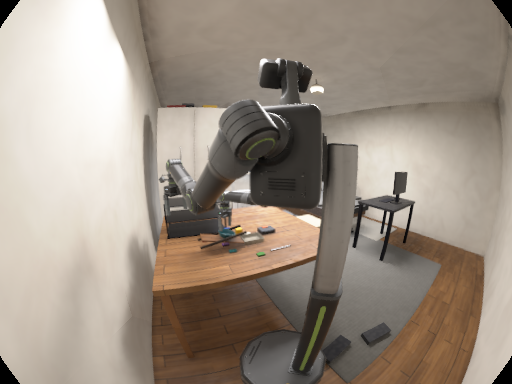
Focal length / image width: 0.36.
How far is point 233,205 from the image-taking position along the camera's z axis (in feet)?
15.529

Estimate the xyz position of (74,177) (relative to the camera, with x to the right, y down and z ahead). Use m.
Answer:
(-0.738, -0.059, 0.482)

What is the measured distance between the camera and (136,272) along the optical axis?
1.186 metres

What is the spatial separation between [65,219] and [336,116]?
5657mm

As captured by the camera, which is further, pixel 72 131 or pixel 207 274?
pixel 207 274

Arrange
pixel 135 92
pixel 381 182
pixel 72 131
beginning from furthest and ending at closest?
pixel 381 182 → pixel 135 92 → pixel 72 131

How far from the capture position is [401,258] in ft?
6.562

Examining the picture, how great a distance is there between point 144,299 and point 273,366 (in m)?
1.171

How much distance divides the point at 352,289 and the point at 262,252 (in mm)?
1314

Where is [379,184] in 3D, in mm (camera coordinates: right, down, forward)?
(2909, -177, 3639)

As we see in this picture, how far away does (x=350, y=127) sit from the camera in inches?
166.78

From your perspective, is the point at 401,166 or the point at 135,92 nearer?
the point at 135,92

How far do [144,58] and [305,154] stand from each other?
2222mm

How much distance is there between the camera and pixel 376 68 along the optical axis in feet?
5.633

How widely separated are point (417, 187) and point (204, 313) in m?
4.197

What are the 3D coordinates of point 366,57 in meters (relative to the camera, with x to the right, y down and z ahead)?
(1.358, -1.653, 1.530)

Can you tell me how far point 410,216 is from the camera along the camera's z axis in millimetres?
2343

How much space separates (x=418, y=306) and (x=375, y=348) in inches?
30.34

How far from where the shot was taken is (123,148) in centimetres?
117.7

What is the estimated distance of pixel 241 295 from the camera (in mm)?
1680

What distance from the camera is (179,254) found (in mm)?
1077

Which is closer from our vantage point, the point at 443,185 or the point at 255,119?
the point at 255,119

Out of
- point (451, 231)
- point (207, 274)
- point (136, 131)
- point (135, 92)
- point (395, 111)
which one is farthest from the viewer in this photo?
point (395, 111)
